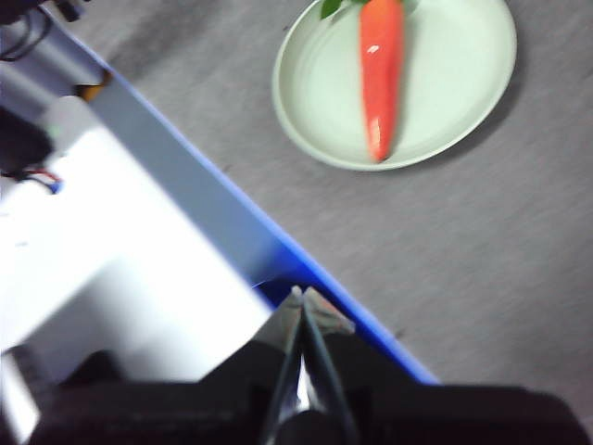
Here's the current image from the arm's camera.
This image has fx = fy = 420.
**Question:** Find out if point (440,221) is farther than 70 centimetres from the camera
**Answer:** no

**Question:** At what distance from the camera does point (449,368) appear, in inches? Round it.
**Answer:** 12 inches or so.

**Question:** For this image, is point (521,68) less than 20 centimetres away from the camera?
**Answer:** no

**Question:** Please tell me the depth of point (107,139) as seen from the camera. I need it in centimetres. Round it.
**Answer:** Around 46 centimetres.

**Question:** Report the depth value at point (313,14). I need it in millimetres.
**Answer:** I'd say 408 millimetres.

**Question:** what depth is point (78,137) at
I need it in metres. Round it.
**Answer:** 0.47 metres, roughly.

